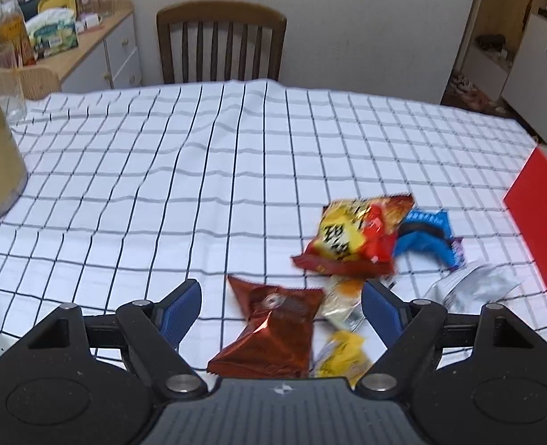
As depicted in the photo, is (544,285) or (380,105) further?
(380,105)

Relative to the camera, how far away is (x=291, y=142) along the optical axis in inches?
17.50

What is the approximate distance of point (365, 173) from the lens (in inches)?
16.33

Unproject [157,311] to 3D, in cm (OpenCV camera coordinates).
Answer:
(-3.8, 2.9, 10.3)

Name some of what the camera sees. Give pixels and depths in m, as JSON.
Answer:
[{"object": "silver pouch", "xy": [470, 289], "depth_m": 0.285}, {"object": "wooden chair", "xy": [221, 41], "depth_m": 1.002}, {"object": "blue packet", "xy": [423, 237], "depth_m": 0.309}, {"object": "red-yellow bag", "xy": [357, 235], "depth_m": 0.267}, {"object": "dark red packet", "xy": [274, 329], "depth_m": 0.227}]

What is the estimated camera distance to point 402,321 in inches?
3.82

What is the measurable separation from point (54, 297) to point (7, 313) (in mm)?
61

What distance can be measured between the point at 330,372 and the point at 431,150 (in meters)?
0.382

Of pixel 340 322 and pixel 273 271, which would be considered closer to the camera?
pixel 340 322

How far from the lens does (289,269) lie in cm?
31.4

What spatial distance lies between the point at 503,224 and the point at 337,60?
957 millimetres

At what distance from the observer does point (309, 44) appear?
1058 millimetres

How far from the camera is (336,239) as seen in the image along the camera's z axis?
0.276m

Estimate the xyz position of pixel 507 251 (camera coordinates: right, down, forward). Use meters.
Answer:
(0.292, 0.041, 0.342)

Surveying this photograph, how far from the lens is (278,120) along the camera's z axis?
1.566 feet

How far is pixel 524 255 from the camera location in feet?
1.112

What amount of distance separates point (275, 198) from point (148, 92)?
31.7cm

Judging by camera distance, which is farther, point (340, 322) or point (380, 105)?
point (380, 105)
